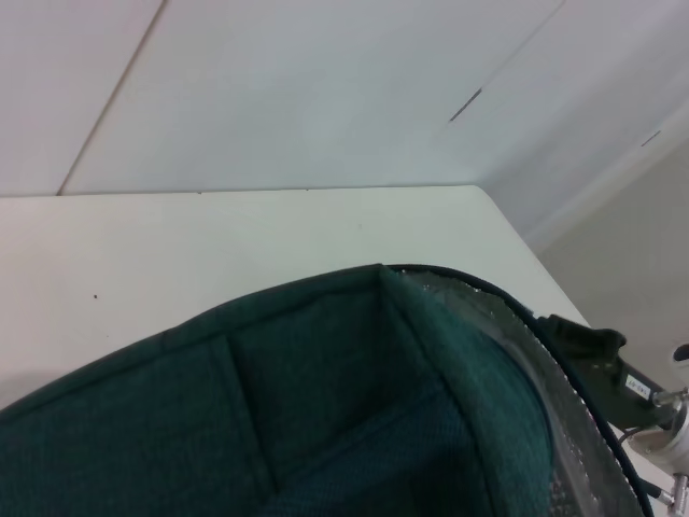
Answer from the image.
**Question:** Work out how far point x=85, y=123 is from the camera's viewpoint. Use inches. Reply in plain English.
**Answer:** 15.1 in from the camera.

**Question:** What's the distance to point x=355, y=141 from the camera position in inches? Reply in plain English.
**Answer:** That's 23.1 in.

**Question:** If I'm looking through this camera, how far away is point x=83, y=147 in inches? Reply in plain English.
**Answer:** Around 15.7 in.

